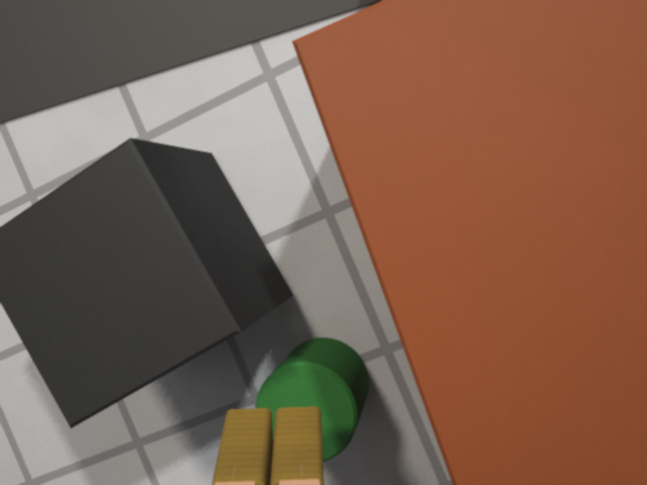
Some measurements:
Say whether the block seen at (132, 273) sits closer to the lens than the box seen at (503, 220) does.
No
How far does the camera sit from point (125, 167), in centimetres?
Approx. 13.5 centimeters
Check the photo: how much farther is point (335, 311) than the cylinder seen at (322, 386), in centimetres?
Approx. 2.8 centimeters
Checking: how far is point (53, 207) from my camera right now, in centimetres?
Approx. 13.9 centimeters
